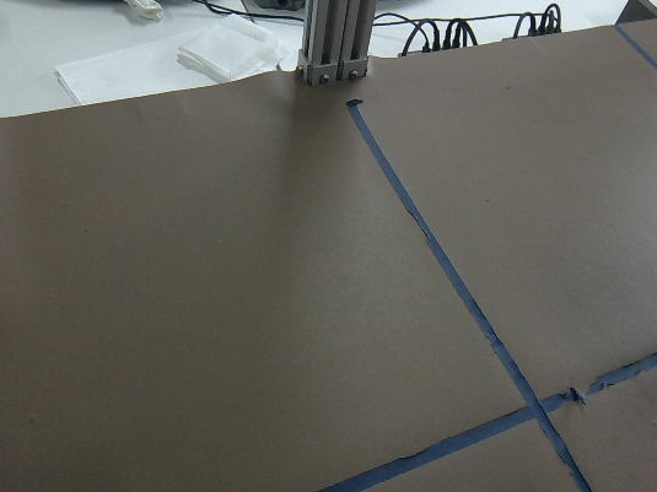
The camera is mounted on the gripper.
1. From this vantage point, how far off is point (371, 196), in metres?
~0.512 m
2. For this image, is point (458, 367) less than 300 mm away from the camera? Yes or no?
no
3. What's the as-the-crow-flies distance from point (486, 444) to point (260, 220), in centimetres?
~24.9 cm
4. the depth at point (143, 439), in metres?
~0.365 m
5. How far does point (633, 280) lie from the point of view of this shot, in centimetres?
~48.8 cm
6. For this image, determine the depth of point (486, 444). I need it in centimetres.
~38.6 cm
